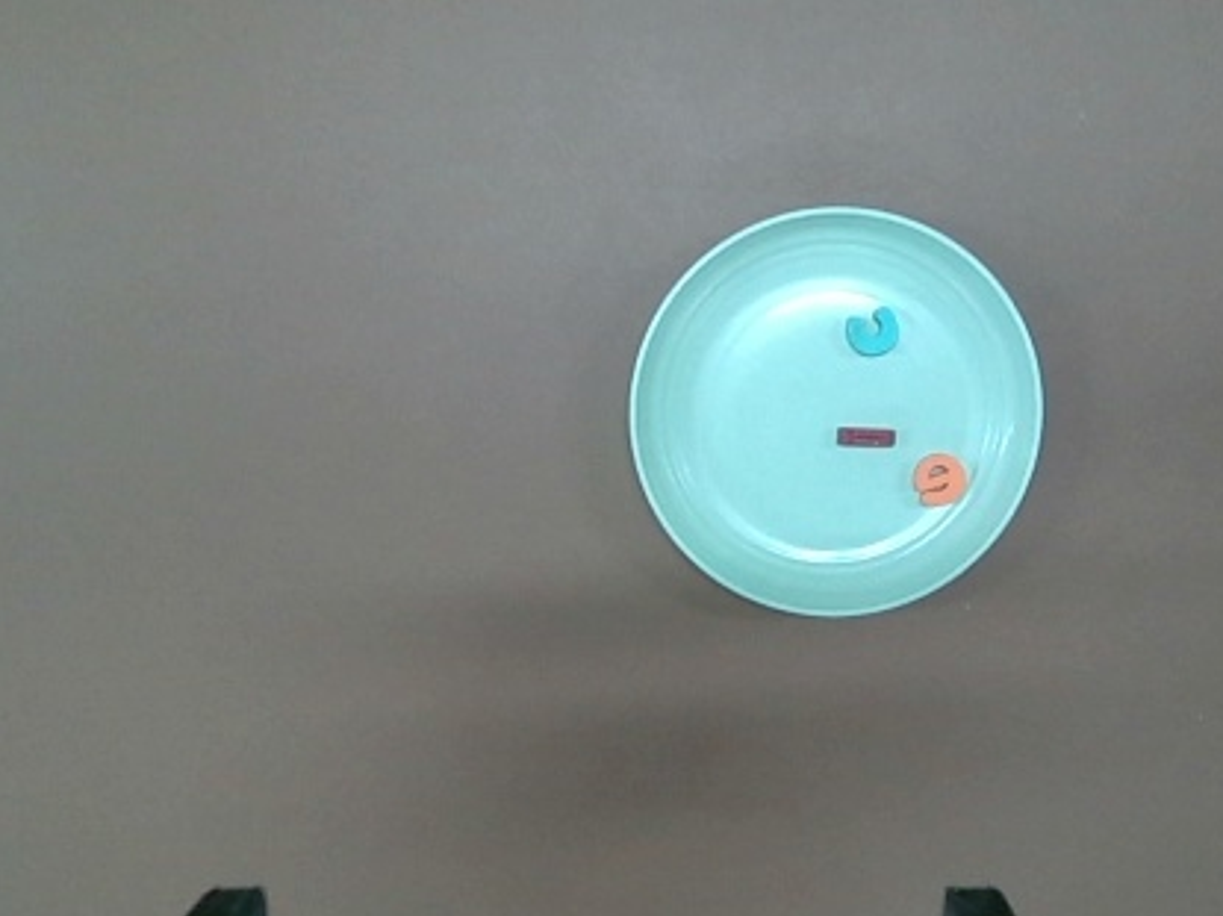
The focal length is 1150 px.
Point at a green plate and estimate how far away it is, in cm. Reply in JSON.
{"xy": [767, 357], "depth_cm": 56.3}
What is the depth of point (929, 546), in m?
0.564
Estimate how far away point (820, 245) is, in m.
0.548
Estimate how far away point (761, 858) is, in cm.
60.5
